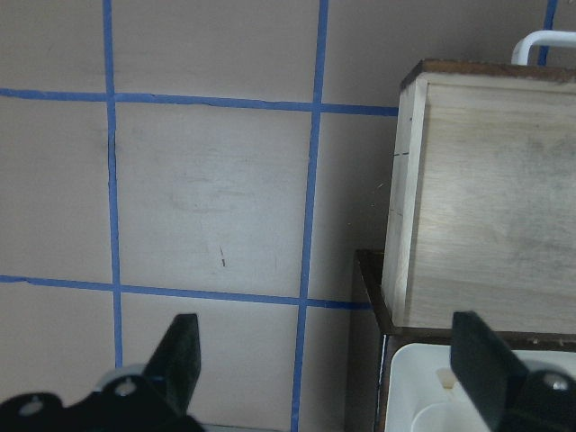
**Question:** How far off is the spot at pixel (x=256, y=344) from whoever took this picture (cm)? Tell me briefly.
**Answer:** I'd say 54.4 cm.

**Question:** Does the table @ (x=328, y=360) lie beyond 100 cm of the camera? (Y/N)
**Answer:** N.

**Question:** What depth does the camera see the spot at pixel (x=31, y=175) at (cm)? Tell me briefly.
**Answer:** It's 51.5 cm away.

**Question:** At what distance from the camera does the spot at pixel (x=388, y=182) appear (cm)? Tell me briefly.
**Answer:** Somewhere near 49.2 cm.

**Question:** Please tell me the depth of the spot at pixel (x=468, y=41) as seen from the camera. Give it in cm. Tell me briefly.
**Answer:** That's 45.5 cm.

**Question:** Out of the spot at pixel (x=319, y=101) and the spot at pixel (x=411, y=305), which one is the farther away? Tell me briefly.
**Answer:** The spot at pixel (x=319, y=101) lies farther out.

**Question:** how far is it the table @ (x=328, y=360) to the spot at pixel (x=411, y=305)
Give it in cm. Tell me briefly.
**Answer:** Best guess: 20.3 cm.

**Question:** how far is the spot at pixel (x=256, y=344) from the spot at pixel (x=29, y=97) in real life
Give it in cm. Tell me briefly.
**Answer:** Roughly 40.7 cm in a straight line.

